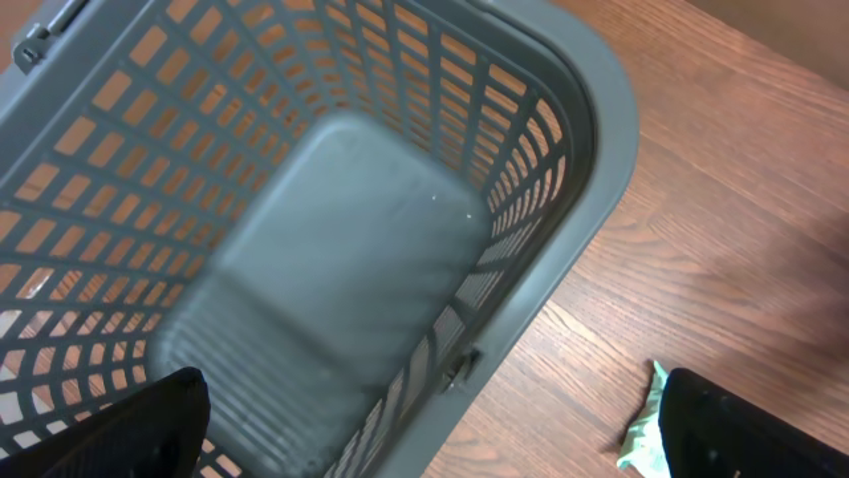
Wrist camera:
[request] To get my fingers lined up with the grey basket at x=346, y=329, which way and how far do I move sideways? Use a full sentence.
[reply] The side offset from the fingertips to the grey basket at x=346, y=329 works out to 0.083 meters to the left.
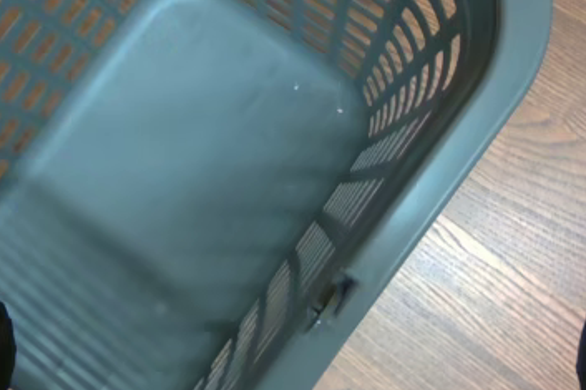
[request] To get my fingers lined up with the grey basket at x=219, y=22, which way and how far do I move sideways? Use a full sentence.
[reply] The side offset from the fingertips to the grey basket at x=219, y=22 works out to 0.059 meters to the left.
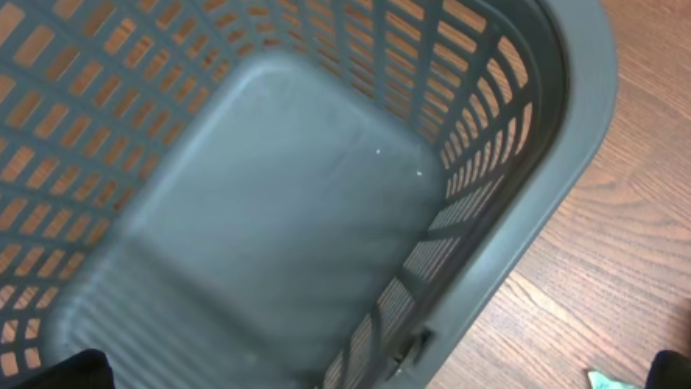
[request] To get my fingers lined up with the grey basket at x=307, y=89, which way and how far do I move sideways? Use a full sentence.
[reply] The side offset from the fingertips to the grey basket at x=307, y=89 works out to 0.059 meters to the left.
